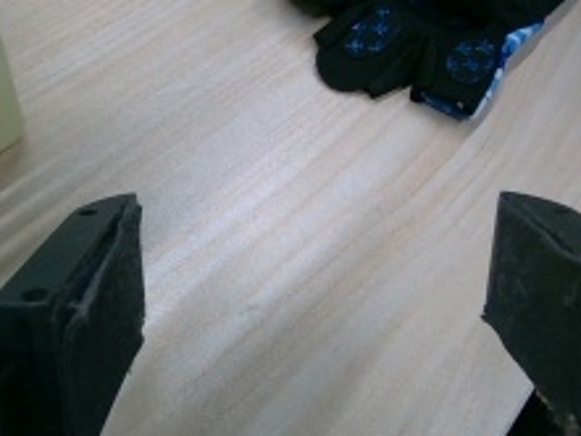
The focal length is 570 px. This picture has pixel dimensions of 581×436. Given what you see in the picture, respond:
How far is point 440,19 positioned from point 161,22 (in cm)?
8.4

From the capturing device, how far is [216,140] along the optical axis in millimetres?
148

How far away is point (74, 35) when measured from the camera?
15.6 centimetres

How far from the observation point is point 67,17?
0.520ft

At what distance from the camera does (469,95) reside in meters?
0.159

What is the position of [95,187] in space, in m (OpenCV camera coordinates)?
(-0.047, -0.007, 0.135)

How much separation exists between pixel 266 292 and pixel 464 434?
0.051m

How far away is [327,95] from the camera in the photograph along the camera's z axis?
16.2cm

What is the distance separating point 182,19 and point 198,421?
11.3 centimetres

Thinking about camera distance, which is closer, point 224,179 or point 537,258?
point 537,258

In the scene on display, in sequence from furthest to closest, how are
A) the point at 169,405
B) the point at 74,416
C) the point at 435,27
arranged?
the point at 435,27 > the point at 169,405 > the point at 74,416

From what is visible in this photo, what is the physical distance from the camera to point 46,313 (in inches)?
2.46

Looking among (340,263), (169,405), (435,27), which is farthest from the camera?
(435,27)

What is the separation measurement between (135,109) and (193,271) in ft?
0.159

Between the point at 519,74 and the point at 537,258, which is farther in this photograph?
the point at 519,74

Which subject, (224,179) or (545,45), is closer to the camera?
(224,179)

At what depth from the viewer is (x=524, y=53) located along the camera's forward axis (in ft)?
0.608

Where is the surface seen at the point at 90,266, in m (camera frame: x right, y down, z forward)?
(-0.026, 0.006, 0.075)

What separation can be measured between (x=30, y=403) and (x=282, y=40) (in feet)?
0.429

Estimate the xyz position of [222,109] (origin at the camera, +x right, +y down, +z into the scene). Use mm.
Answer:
(-19, -30, 153)

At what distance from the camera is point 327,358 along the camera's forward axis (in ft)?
0.414

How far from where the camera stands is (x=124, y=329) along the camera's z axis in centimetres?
8.6

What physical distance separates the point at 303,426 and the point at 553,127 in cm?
11.6
